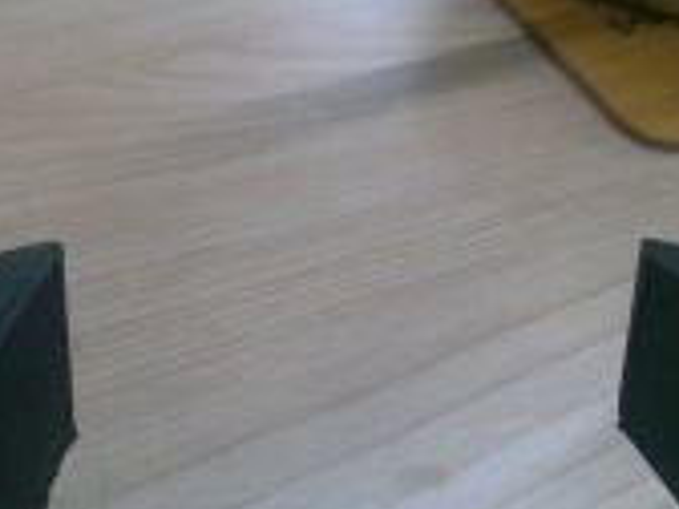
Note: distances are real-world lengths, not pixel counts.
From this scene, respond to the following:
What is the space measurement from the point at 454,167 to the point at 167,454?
0.100 m

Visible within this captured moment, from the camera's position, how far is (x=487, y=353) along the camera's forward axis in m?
0.186

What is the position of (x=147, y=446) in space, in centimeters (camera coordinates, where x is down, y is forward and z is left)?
(3.6, 16.2, 3.6)

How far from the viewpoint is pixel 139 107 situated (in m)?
0.214

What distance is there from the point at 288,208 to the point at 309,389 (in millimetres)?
46

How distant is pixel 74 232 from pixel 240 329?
4.3 centimetres

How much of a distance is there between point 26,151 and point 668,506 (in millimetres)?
156

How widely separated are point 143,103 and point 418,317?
0.087 metres

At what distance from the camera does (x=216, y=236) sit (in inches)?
7.63

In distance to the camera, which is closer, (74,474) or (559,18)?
(74,474)

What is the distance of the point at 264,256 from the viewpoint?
192 millimetres

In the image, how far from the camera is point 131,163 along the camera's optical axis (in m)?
0.202

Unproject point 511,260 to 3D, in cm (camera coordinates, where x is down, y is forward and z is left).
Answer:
(0.1, 20.2, -3.8)

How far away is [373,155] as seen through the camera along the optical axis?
0.215 m

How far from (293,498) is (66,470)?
42 mm

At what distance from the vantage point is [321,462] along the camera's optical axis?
16.6 cm

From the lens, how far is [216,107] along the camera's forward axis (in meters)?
0.218

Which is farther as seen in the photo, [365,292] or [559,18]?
[559,18]

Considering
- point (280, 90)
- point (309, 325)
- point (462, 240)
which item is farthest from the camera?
point (280, 90)

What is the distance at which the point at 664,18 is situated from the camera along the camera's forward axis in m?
0.257

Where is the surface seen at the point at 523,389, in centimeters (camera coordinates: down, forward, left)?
(2.7, 18.3, -3.7)

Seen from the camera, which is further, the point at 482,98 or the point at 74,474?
the point at 482,98

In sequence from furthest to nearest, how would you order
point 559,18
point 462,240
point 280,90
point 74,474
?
point 559,18, point 280,90, point 462,240, point 74,474
